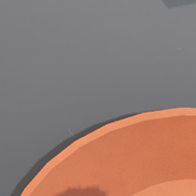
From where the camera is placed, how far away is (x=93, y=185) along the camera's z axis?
21.4cm

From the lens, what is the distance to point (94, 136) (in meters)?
0.196

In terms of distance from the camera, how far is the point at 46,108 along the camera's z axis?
8.75 inches

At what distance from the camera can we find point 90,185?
213mm
